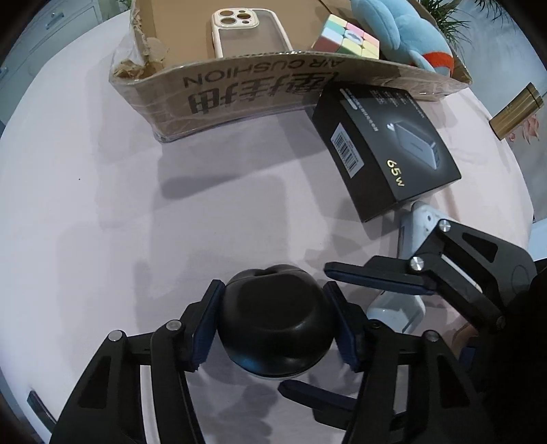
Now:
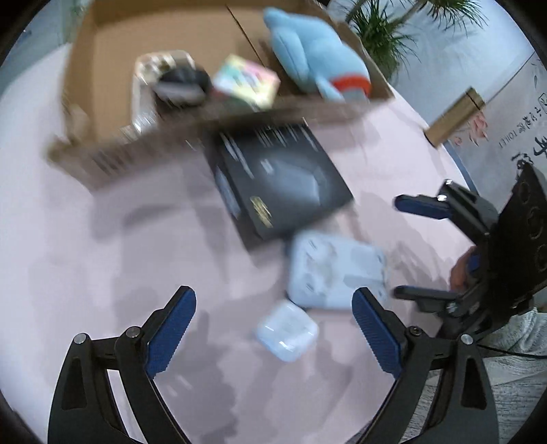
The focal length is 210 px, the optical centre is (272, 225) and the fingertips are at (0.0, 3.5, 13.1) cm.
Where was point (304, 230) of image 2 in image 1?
[420, 200]
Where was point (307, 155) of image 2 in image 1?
[419, 122]
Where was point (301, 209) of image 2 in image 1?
[425, 174]
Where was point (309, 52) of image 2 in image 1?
[399, 23]
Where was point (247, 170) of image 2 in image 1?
[372, 124]
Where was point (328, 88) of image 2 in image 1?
[423, 60]
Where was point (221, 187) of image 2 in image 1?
[335, 145]
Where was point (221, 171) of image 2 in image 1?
[340, 124]
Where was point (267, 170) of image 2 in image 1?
[390, 128]
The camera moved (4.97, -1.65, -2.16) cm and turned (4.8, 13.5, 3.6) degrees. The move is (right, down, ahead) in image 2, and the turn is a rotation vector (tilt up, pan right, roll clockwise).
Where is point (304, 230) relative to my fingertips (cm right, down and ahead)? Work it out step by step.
In image 1: (420, 200)
Lens distortion: too large to triangulate
Depth ≈ 17.1 cm
Right of the camera = (x − centre x) × depth ÷ focal length = (304 − 272) × 17.1 ÷ 210 = 2.6 cm
Down from the camera = (y − centre y) × depth ÷ focal length = (230 − 225) × 17.1 ÷ 210 = 0.4 cm
From the fingertips = (right, down, depth) − fingertips = (2.6, 0.4, 17.1) − (0.0, 3.5, 13.1) = (2.6, -3.1, 4.0) cm
Between the fingers? no
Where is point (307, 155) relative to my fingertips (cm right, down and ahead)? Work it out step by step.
In image 1: (419, 122)
Lens distortion: too large to triangulate
Depth ≈ 17.3 cm
Right of the camera ≈ 3.1 cm
Down from the camera ≈ -6.0 cm
From the fingertips = (right, down, depth) − fingertips = (3.1, -6.0, 17.3) − (0.0, 3.5, 13.1) = (3.1, -9.5, 4.2) cm
Between the fingers? no
